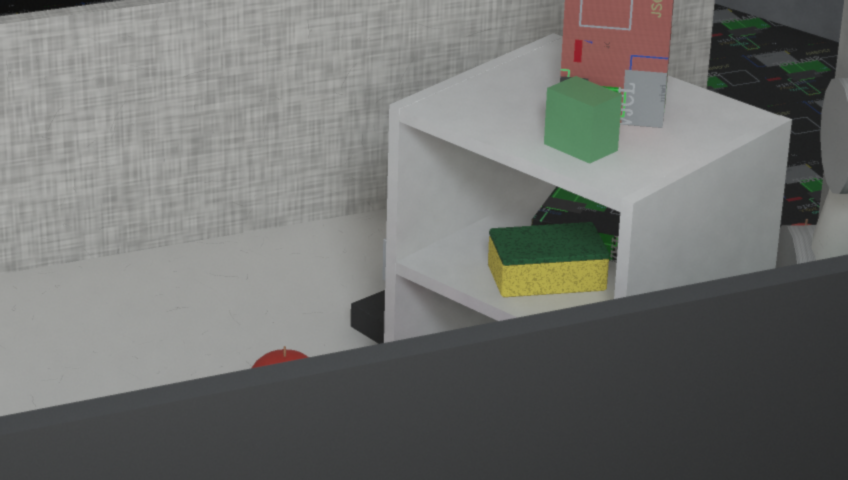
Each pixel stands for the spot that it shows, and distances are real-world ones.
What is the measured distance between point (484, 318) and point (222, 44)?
422mm

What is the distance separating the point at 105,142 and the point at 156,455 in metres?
1.121

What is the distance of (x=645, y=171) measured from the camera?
6.661 ft

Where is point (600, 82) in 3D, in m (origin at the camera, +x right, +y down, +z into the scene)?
(0.157, -0.140, 2.096)

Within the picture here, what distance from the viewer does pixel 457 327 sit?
2.316 metres

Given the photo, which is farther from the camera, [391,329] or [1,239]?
[1,239]

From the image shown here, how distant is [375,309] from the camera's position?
2.411m

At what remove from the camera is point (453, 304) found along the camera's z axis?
2.297 meters

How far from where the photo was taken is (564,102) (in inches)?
80.24

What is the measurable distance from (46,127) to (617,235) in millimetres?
639

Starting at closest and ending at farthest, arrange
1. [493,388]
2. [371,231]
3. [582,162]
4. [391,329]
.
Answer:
[493,388] < [582,162] < [391,329] < [371,231]

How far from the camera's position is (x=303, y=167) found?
8.546 feet

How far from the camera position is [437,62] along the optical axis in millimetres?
2613

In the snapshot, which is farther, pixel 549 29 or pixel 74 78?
pixel 549 29

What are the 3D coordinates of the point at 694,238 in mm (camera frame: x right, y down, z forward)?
(237, -1, 2071)

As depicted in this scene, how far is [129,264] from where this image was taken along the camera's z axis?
8.336 ft

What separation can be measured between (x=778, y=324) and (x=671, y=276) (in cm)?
50.1
